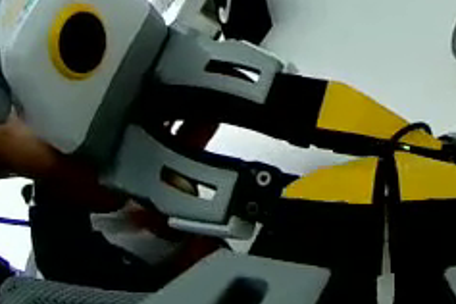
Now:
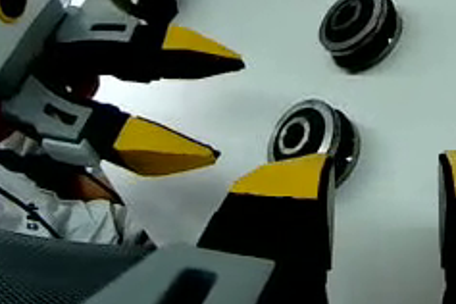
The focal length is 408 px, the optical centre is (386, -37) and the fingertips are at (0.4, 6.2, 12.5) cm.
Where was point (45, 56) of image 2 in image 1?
[145, 97]
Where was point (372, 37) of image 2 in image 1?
out of view
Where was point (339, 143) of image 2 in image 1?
out of view
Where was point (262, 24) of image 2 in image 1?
[376, 35]
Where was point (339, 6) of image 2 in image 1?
out of view
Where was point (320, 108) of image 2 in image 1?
out of view
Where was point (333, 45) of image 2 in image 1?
out of view
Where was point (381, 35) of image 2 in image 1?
out of view
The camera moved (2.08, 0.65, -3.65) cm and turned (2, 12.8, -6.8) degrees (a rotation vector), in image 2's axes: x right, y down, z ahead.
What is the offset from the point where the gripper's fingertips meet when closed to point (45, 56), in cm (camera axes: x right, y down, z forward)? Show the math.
Same point in image 1: (145, 97)
Lens distortion: too large to triangulate
Estimated depth ~ 17.5 cm
Right of the camera ~ -20.3 cm
Down from the camera ~ 5.6 cm
Offset = (right, down, depth) - fingertips = (-20.3, 5.6, 17.5) - (0.4, 6.2, 12.5) = (-20.7, -0.6, 5.0) cm
If I closed now, would that point be between the fingertips? no
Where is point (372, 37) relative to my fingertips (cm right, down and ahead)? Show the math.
Same point in image 1: out of view, so can't triangulate
Estimated depth ~ 19.3 cm
Right of the camera = (x - centre x) * depth / focal length = (372 - 386) * 19.3 / 408 = -0.7 cm
Down from the camera = (y - centre y) * depth / focal length = (37 - (-37)) * 19.3 / 408 = 3.5 cm
Offset = (right, down, depth) - fingertips = (-0.7, 3.5, 19.3) - (0.4, 6.2, 12.5) = (-1.1, -2.7, 6.8) cm
If I closed now, would that point be between the fingertips? no
